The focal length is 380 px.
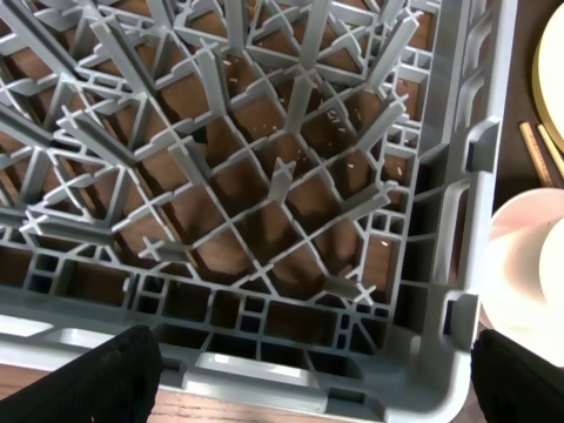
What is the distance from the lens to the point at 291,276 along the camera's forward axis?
0.898 feet

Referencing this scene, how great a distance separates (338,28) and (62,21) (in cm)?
19.9

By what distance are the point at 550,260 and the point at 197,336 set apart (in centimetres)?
22.3

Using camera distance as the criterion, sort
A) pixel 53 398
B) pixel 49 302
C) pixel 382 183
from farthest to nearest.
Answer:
1. pixel 382 183
2. pixel 49 302
3. pixel 53 398

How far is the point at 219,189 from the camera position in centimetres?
28.1

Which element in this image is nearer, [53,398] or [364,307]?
[53,398]

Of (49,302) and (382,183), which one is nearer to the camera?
(49,302)

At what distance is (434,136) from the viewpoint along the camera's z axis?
268 mm

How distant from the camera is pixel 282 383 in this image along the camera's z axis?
18.3cm

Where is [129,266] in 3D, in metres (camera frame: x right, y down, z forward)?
(-0.099, 0.036, 0.260)

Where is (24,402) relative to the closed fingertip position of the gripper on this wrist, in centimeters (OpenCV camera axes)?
(-4.7, -0.4, -3.3)

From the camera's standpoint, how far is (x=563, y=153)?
0.30m

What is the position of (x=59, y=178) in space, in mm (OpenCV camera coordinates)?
(-146, -22, 264)

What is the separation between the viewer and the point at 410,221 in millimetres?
277

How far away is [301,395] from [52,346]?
0.369ft

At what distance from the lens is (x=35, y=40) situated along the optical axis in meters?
0.23

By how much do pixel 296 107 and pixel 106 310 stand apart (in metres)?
0.18

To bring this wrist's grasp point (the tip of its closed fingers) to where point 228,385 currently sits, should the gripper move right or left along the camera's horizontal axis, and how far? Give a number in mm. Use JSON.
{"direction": "left", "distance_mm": 31}

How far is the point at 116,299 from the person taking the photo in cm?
26.5

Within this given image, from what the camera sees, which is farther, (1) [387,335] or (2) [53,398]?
(1) [387,335]

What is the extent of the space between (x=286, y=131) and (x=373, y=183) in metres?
0.07

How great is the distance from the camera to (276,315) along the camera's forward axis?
0.877 feet

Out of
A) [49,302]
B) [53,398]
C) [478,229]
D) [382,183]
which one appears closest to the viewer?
[53,398]

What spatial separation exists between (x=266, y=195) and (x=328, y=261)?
66 millimetres

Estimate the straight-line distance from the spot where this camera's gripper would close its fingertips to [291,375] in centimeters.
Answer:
12.3

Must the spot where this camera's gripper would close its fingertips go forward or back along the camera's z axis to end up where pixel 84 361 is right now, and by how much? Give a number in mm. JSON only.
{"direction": "back", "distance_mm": 19}

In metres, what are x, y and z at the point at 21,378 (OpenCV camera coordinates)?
(-0.165, 0.107, 0.257)
